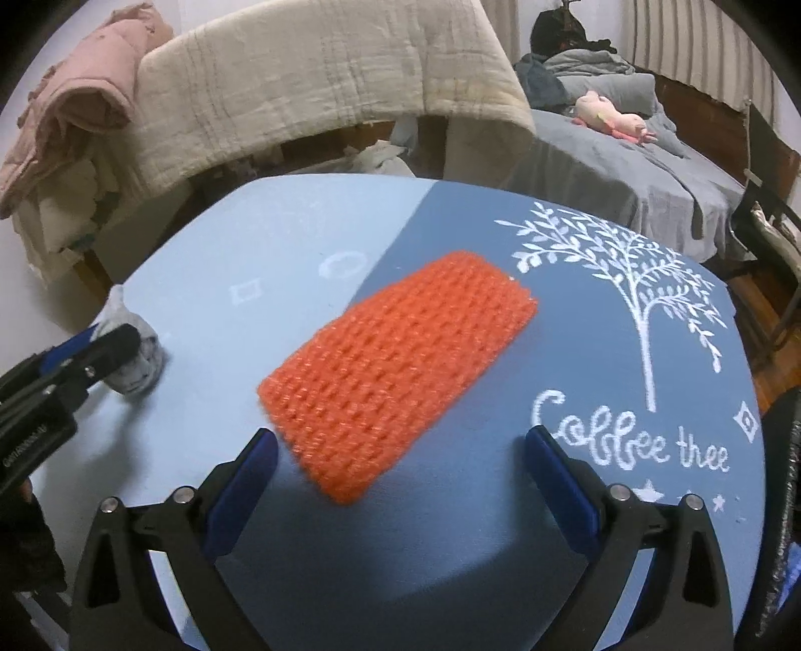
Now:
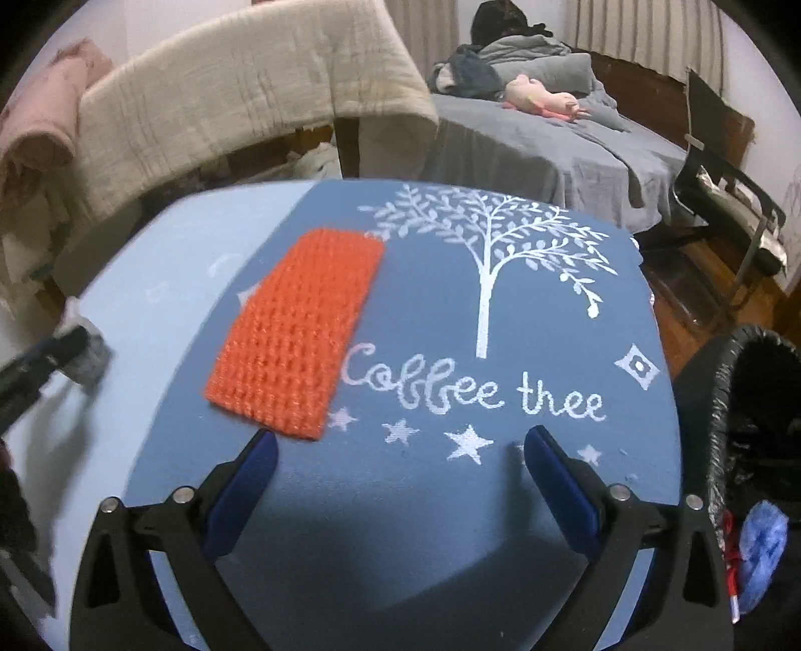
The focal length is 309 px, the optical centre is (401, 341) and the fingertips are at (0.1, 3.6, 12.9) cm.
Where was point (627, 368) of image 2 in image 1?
[740, 422]
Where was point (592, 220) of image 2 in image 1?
[695, 265]
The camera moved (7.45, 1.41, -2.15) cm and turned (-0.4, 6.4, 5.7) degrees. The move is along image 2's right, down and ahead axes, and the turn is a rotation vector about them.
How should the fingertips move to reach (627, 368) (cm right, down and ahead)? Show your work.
Same point in image 1: (740, 422)
Lens distortion: too large to triangulate
Depth ≈ 13.7 cm
Right of the camera ≈ 12.6 cm
Down from the camera ≈ 1.5 cm
From the fingertips = (right, down, depth) − fingertips = (12.6, 1.5, 13.7) − (0.1, 3.6, 12.9) = (12.5, -2.1, 0.8) cm
Between the fingers? no
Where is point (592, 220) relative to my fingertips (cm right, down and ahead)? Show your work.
Same point in image 1: (695, 265)
Lens distortion: too large to triangulate
Depth ≈ 23.1 cm
Right of the camera ≈ 17.9 cm
Down from the camera ≈ -11.3 cm
From the fingertips = (right, down, depth) − fingertips = (17.9, -11.3, 23.1) − (0.1, 3.6, 12.9) = (17.8, -14.9, 10.2) cm
Between the fingers? no
